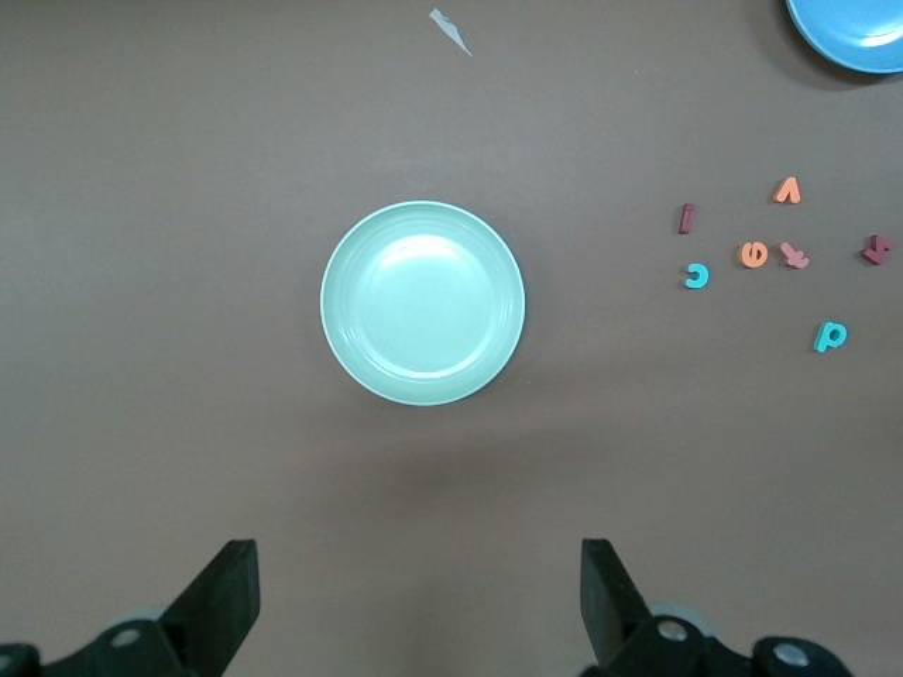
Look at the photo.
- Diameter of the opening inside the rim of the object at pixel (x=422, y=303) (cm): 18.6 cm
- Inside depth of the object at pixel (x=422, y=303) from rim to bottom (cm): 2.0 cm
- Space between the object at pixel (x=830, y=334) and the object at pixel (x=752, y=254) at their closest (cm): 9.1 cm
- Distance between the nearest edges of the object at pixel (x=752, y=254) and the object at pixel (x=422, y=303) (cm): 21.9 cm
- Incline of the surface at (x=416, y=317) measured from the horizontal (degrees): 1°
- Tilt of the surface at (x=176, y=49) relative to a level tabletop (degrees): 0°
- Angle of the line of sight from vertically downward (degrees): 8°
